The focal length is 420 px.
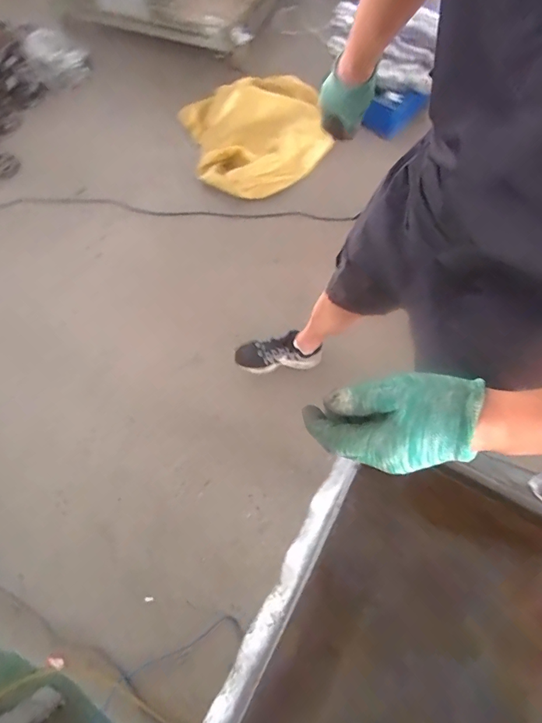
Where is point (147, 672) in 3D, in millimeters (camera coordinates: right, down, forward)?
(-331, 832, 1111)

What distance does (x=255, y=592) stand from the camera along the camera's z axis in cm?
116.2

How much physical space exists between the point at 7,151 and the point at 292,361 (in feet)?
5.27

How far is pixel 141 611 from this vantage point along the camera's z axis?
3.831 feet

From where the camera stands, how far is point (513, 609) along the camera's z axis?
534mm

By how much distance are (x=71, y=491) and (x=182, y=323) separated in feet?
2.25

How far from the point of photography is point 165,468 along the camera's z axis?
4.594 ft

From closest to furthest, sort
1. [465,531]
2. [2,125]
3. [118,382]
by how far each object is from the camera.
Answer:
[465,531]
[118,382]
[2,125]

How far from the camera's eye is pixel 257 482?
1.29 m

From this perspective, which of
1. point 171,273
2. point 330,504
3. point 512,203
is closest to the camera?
point 512,203

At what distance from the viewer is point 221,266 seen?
1.65 meters

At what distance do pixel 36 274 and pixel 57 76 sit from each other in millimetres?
1002

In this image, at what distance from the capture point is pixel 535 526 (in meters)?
0.56

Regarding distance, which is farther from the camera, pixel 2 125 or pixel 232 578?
pixel 2 125

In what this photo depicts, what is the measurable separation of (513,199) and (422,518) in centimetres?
54.1

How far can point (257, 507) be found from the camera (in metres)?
1.27

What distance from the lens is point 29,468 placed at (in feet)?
4.32

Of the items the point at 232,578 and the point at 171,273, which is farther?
the point at 171,273

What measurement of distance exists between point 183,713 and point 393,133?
203.5 cm

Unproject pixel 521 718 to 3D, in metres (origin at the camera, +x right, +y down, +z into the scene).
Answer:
(0.286, 0.407, 0.474)

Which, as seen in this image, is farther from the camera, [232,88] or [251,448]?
[232,88]

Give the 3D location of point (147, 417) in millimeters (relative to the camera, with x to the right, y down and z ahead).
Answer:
(-434, 198, 1462)

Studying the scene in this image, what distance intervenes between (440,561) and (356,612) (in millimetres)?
154
